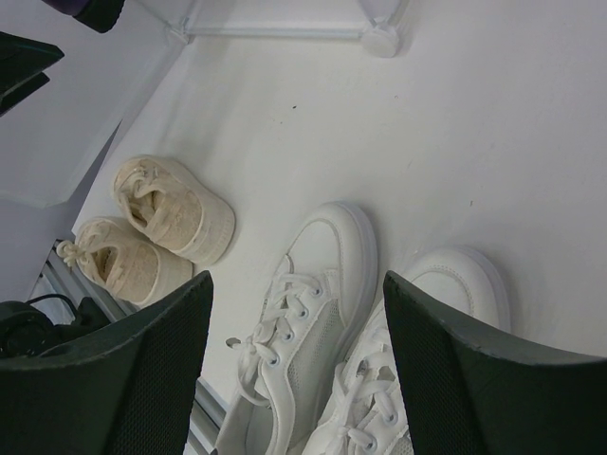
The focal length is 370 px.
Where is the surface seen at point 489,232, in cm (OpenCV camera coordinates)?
(13.8, 0.3, 27.2)

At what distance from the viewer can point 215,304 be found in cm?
41.9

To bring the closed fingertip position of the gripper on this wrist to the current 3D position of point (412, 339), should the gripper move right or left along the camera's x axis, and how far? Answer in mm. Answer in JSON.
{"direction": "right", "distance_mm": 35}

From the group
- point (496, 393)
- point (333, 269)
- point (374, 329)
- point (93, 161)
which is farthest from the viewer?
point (93, 161)

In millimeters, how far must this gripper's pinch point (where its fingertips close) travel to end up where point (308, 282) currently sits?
134

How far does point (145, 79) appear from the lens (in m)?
0.626

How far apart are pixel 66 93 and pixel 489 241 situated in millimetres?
630

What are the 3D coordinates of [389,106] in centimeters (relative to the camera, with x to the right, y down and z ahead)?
(8.3, -11.6, 35.3)

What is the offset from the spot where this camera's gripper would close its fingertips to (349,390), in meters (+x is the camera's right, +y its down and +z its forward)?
(0.032, 0.080, 0.081)

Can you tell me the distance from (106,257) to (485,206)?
408 mm

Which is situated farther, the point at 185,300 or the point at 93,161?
the point at 93,161

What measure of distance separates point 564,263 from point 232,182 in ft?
1.134

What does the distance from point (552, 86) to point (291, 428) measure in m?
0.312

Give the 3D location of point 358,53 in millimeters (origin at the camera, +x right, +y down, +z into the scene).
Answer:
(60, -187, 393)

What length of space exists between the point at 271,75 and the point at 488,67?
26.1 centimetres

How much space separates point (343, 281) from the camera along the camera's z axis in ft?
0.922

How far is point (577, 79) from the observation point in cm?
26.5

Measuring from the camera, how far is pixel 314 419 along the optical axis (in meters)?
0.266

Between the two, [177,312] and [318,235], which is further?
[318,235]

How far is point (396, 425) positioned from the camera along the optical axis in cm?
21.7

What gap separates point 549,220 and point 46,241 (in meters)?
0.818

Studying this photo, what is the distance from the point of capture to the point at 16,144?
57.7cm

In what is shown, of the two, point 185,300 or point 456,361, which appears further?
point 185,300

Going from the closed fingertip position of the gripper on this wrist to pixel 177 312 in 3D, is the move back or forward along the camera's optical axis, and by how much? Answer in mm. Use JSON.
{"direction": "back", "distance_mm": 43}

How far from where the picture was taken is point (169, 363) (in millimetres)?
99

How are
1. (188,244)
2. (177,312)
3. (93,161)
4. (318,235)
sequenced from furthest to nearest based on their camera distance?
1. (93,161)
2. (188,244)
3. (318,235)
4. (177,312)

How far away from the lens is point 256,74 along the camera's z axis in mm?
488
